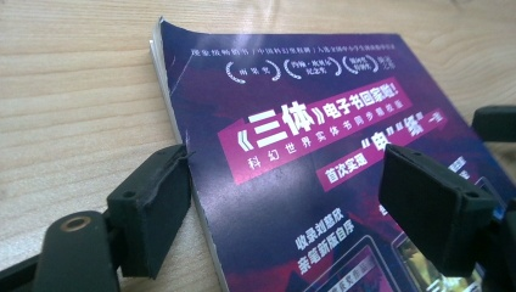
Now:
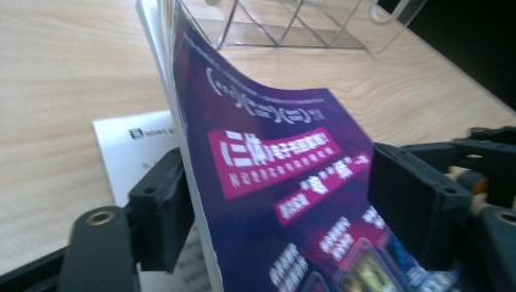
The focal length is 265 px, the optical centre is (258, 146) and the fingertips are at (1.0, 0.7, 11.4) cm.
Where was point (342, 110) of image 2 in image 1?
[416, 60]
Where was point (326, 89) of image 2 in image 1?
[398, 35]
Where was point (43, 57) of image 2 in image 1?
out of view
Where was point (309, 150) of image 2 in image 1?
[375, 103]
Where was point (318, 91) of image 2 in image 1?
[389, 37]
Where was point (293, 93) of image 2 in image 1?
[361, 37]
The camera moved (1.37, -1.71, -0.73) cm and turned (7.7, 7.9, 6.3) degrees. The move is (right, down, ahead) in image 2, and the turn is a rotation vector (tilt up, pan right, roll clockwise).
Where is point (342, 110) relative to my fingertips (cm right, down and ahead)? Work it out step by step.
In image 1: (416, 60)
Lens distortion: small
Without the rotation = (416, 60) rotated by (-7.7, -7.9, -6.3) degrees = (358, 89)
Shift in y = 89 - 110 = -21 px
Pixels from centre = 89 - 146 = -57 px
Depth = (focal length × move down - pixels from centre × move ahead) / shift = (265 × (-1.71) - (-57) × (-0.73)) / (-21) = (-453.15 - 41.61) / (-21) = -494.76 / (-21) = 23.6 cm
Right of the camera = (x - centre x) × depth / focal length = (342 - 258) × 23.6 / 265 = 7.5 cm
Down from the camera = (y - centre y) × depth / focal length = (110 - 146) × 23.6 / 265 = -3.2 cm
From the fingertips = (right, down, depth) - fingertips = (7.5, -3.2, 23.6) - (1.0, 0.7, 11.4) = (6.5, -3.9, 12.2) cm
If I closed now, would that point be between the fingertips? no
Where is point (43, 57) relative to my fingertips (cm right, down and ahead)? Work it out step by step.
In image 1: out of view, so can't triangulate
Depth by eye ≈ 15.6 cm
Right of the camera ≈ -12.8 cm
Down from the camera ≈ -5.3 cm
From the fingertips = (right, down, depth) - fingertips = (-12.8, -5.3, 15.6) - (1.0, 0.7, 11.4) = (-13.8, -6.0, 4.2) cm
If I closed now, would that point be between the fingertips? no
